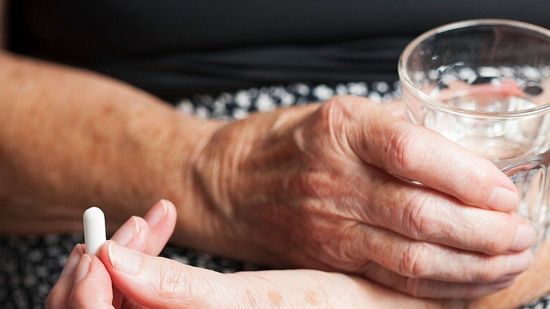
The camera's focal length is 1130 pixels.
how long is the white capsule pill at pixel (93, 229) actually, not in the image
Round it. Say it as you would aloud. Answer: two centimetres
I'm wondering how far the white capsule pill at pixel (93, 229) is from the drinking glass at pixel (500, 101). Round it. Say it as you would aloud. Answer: twenty centimetres
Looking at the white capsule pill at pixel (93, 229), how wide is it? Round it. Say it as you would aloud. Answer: one centimetre
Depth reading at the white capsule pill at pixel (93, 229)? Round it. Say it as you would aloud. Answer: forty-three centimetres
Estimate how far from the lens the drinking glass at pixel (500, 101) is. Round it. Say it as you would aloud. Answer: fifty-two centimetres
